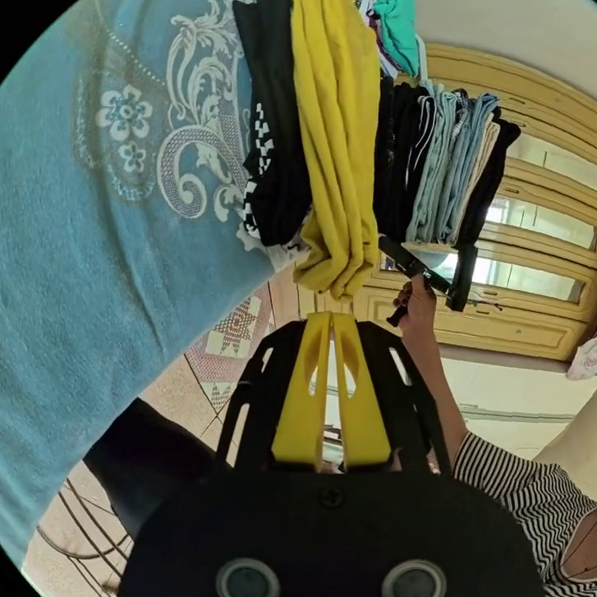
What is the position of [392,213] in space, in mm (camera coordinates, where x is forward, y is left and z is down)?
(552, -238, -226)

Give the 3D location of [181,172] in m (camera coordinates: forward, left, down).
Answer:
(0.162, 0.097, -0.103)

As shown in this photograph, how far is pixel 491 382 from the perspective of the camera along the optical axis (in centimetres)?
143.7

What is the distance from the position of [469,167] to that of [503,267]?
1201 millimetres

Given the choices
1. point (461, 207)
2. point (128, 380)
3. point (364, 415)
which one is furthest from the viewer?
point (461, 207)

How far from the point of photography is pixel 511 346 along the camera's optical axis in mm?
1297

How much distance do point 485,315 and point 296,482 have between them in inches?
73.73

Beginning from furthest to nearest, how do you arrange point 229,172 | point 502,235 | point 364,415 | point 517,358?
point 517,358, point 502,235, point 229,172, point 364,415

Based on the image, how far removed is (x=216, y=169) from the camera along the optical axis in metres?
0.20

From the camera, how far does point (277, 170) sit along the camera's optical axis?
0.733ft

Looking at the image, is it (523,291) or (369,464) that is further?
(523,291)

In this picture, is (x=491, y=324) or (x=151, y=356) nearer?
(x=151, y=356)

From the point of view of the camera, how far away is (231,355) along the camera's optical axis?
120.6 cm

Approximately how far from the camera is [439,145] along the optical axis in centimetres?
43.4

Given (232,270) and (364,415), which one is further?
(232,270)

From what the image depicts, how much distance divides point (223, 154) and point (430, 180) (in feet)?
1.68

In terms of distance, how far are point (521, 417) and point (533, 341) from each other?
2.990 ft

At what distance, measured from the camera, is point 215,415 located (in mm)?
1105

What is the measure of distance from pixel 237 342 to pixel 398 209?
1.04m

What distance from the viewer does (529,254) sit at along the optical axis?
100.3 centimetres

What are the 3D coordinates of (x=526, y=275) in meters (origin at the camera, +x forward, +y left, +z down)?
(1.078, -1.539, -0.209)

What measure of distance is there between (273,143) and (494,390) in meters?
2.33

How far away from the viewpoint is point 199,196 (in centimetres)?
18.5
